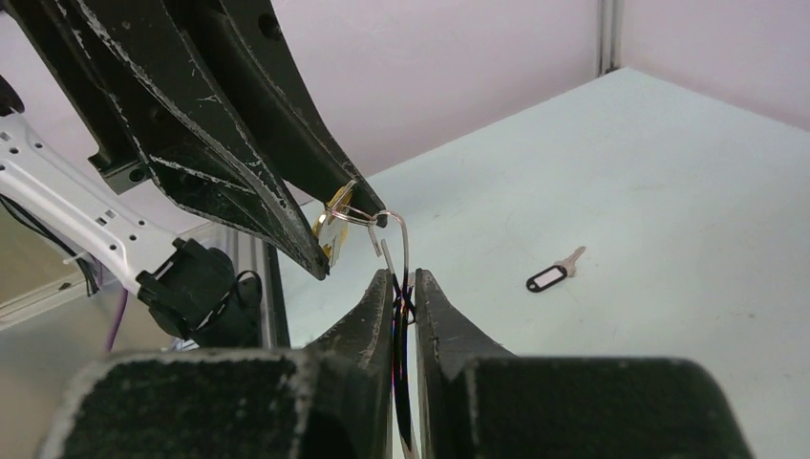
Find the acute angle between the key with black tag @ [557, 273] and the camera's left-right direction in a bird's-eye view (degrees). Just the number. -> 24
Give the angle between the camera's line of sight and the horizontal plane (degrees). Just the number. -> 40
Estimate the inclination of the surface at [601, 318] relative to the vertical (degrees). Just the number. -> 90
